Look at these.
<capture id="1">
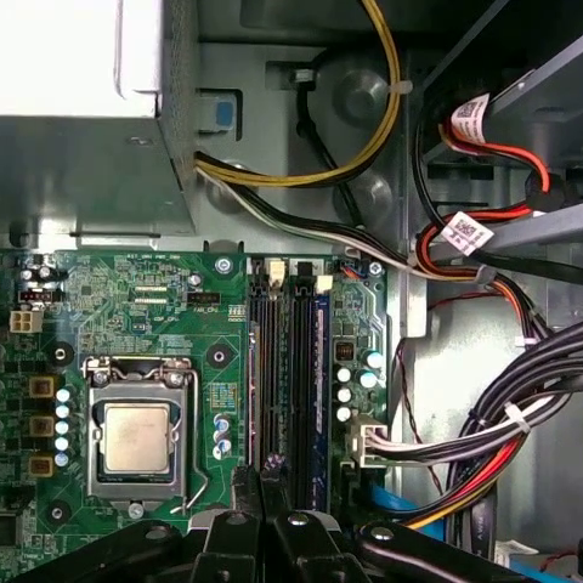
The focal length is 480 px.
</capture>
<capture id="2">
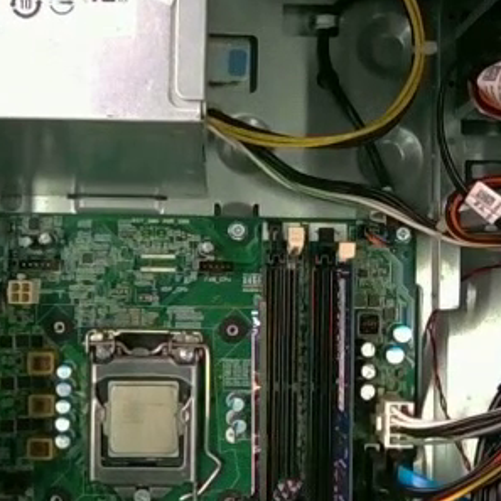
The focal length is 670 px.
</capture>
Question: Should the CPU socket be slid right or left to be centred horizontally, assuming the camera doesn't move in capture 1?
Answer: Right

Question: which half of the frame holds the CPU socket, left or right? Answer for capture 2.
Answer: Left

